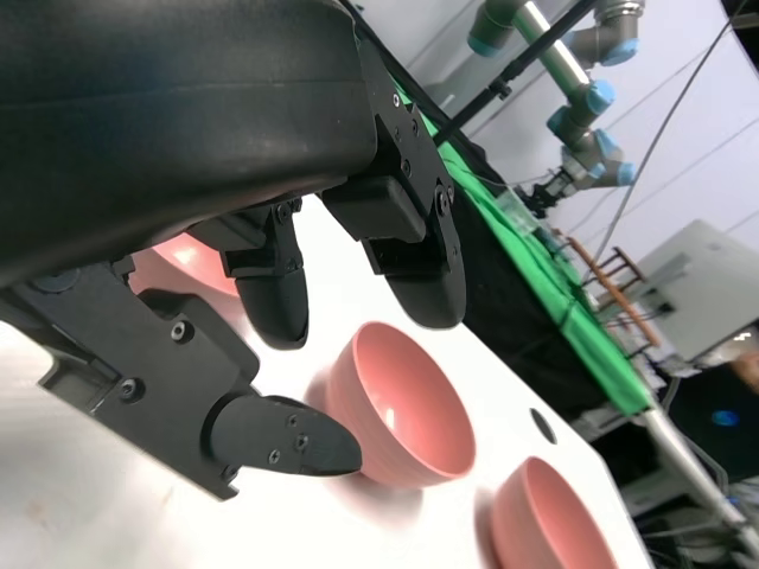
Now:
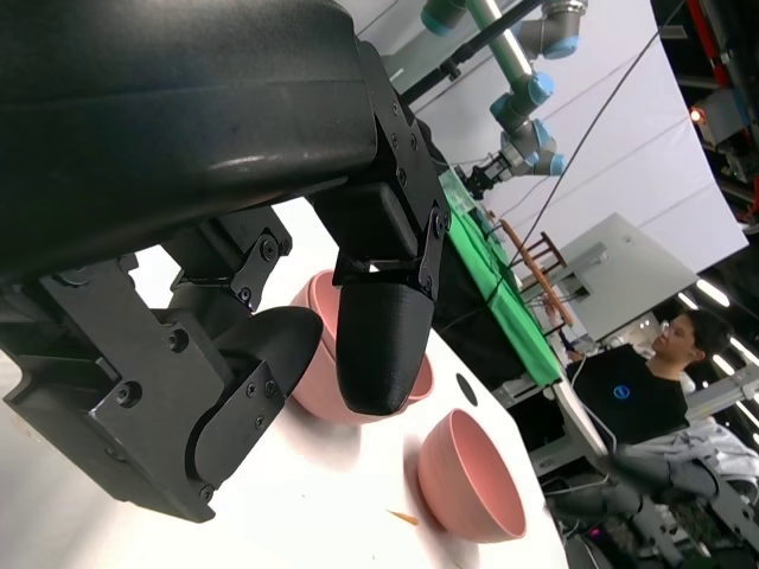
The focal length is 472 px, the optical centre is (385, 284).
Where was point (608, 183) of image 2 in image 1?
[686, 187]
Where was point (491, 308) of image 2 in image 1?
[564, 333]
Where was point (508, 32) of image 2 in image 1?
[559, 44]
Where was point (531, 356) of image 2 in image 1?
[614, 382]
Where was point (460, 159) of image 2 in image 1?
[519, 178]
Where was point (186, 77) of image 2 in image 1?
on the gripper
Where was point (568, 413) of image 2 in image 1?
[664, 444]
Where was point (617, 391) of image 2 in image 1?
[720, 417]
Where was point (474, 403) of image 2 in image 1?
[553, 441]
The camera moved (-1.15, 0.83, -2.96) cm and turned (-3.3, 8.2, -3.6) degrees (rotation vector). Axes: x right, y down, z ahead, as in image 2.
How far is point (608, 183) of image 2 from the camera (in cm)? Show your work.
Match in image 1: (686, 187)
Lens distortion: small
Without the rotation = (686, 187) rotated by (3.3, -8.2, 3.6) degrees = (607, 183)
Disparity in x = 607 - 608 = -1 px, too small to triangulate
Depth ~ 232.8 cm
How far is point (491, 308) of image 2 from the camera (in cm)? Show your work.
Match in image 1: (564, 333)
Lens distortion: small
Without the rotation = (564, 333) rotated by (3.3, -8.2, 3.6) degrees = (487, 313)
Disparity in y = 313 - 308 = 5 px, too small to triangulate
Depth ~ 111.7 cm
